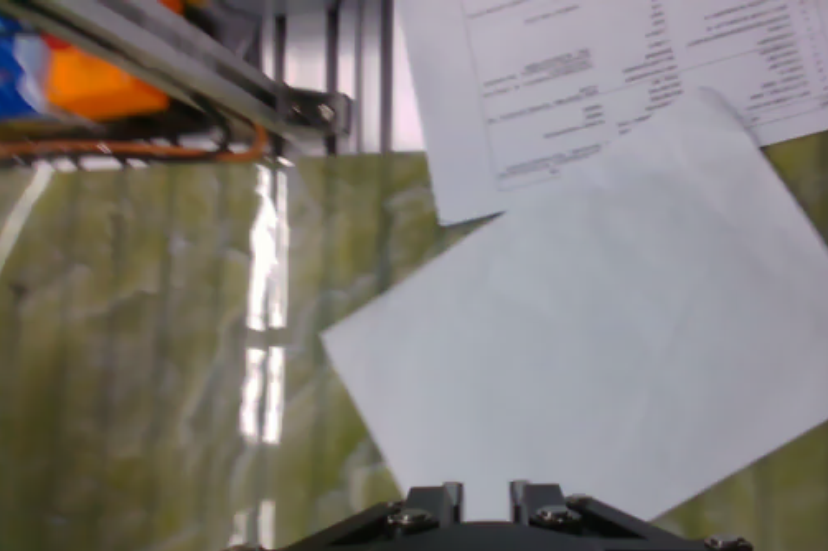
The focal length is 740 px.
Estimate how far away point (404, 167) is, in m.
0.50
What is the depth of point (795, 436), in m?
0.43
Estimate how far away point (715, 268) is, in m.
0.45
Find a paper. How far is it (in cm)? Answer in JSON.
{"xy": [637, 332], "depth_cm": 45.9}
